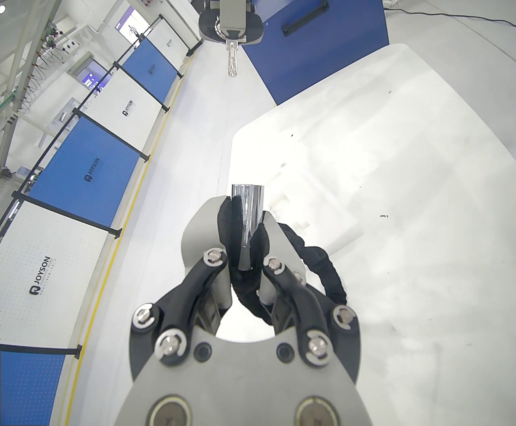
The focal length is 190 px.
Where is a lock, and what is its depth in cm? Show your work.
Position in the image: (247, 225)
Edges: (247, 184), (247, 270)
Size in the image = 270 - 184 = 86 px
Real size: about 4.8 cm
Depth = focal length * real size / size in the image = 190 * 4.8 / 86 = 10.6 cm
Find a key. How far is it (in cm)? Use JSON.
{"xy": [232, 61], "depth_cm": 16.7}
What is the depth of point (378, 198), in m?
0.36
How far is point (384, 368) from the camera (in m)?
0.25
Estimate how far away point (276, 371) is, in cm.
5.5
